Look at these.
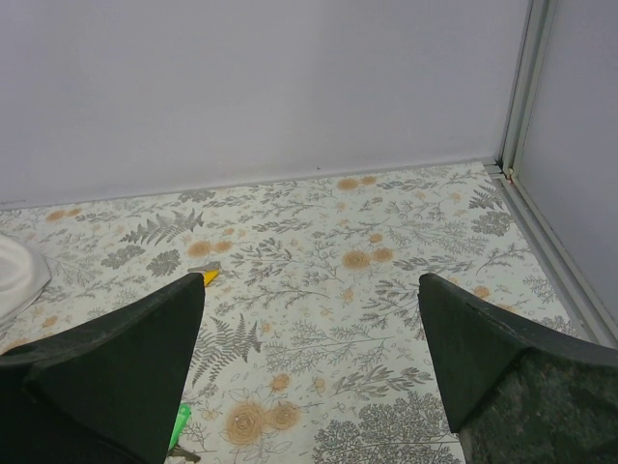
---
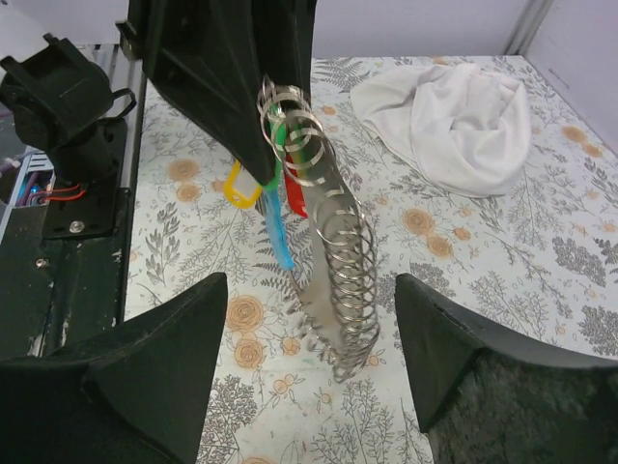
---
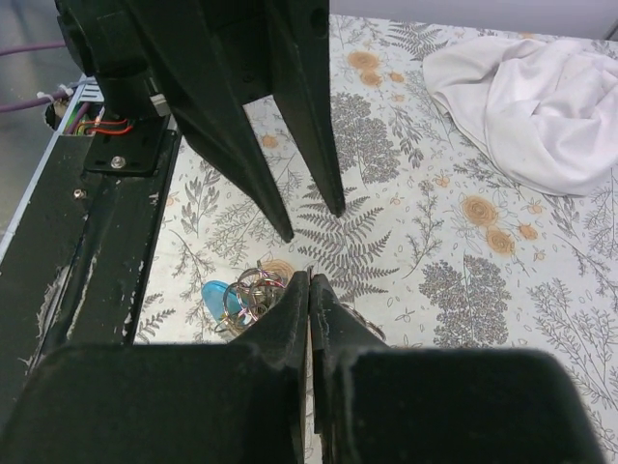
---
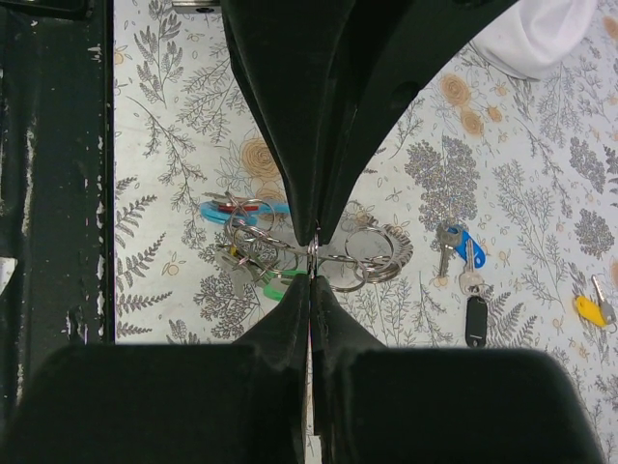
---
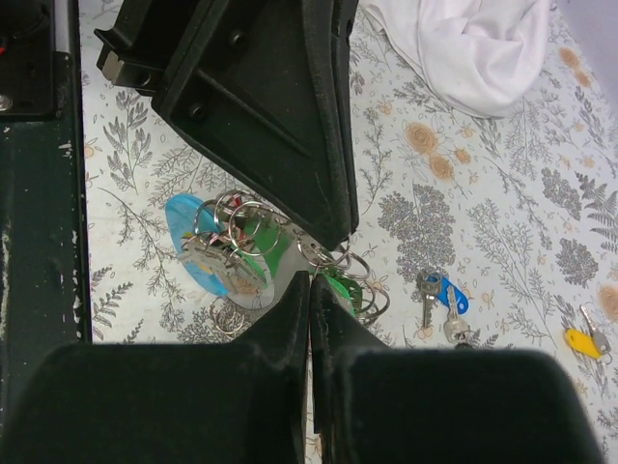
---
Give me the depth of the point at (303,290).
about 12.3 cm
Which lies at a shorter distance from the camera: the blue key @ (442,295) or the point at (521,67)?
the blue key @ (442,295)
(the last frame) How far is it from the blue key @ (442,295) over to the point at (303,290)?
about 26.8 cm
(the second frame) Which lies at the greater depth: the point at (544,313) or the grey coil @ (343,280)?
the point at (544,313)
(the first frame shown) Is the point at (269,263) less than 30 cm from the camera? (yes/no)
no
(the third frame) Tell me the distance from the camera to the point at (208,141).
about 17.7 cm
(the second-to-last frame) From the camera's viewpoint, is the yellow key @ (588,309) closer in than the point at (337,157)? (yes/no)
no
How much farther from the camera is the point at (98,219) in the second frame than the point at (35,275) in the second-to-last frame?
17.4 cm
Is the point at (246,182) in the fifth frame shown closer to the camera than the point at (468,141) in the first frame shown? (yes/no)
yes
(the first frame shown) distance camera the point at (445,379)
about 12.1 cm
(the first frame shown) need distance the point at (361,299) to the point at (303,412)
about 16.3 cm
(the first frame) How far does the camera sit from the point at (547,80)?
about 55.7 cm
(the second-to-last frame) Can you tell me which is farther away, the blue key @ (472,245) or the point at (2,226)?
the blue key @ (472,245)
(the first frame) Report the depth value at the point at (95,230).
about 71.6 cm
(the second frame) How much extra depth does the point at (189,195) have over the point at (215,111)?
about 26.7 cm
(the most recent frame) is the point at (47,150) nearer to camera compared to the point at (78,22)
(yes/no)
yes
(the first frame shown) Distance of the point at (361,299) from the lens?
about 49.9 cm
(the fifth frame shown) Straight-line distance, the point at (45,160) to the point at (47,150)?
about 1.0 cm
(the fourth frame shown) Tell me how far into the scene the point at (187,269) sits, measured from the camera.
about 27.2 cm
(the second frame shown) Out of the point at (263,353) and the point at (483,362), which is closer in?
the point at (483,362)
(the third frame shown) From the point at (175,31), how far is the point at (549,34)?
about 77.8 cm
